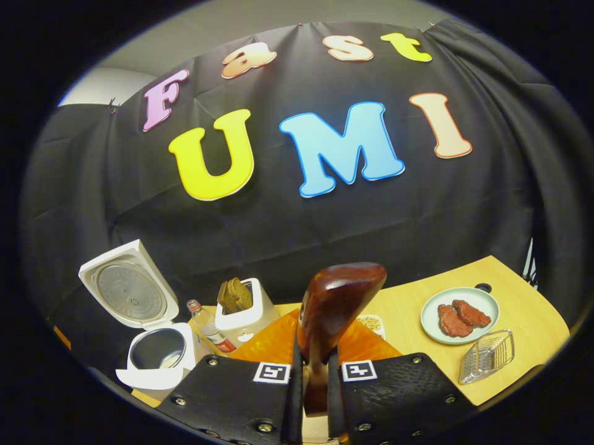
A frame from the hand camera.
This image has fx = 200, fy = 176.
the point at [169, 325] observed depth: 13.7 inches
camera-to-small bottle located at [205, 322] distance: 14.2 inches
depth of the dark wooden spoon located at [338, 298]: 2.5 inches
the white toaster located at [252, 322] camera depth: 13.5 inches
camera distance the point at [367, 172] minus the point at [281, 327]: 17.8 inches
farther object (the point at [215, 343] | the point at [414, 174]): the point at [414, 174]
the point at [423, 292] depth estimate: 17.4 inches
